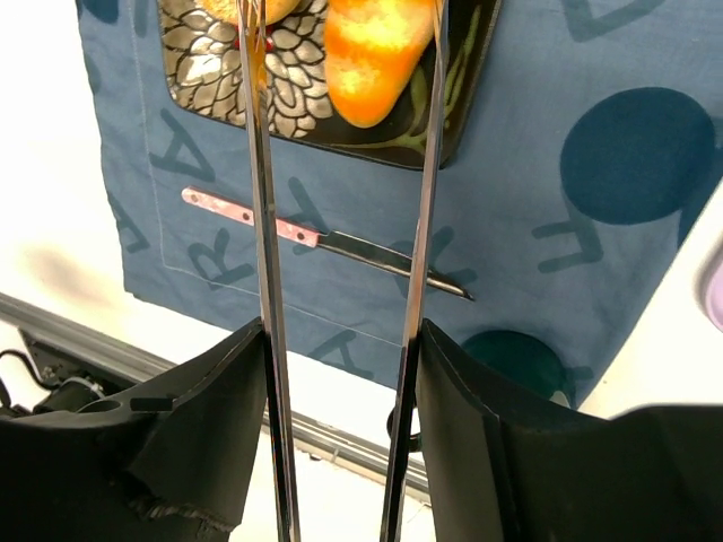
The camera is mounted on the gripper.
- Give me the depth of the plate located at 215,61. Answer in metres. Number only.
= 0.273
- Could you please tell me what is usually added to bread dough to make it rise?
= Yeast.
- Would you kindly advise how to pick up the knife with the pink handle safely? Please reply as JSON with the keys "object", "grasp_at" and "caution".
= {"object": "knife", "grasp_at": "the pink handle", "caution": "Keep clear of the blade and point it away from people."}
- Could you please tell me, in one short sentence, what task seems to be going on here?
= The gripper seems to be reaching towards the food-like items on the patterned tray, perhaps to pick one up or put one down.
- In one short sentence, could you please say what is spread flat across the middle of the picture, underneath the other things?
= It is a blue cloth printed with darker letters.
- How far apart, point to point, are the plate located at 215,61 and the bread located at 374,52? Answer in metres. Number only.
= 0.116
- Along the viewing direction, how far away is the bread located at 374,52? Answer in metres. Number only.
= 0.216
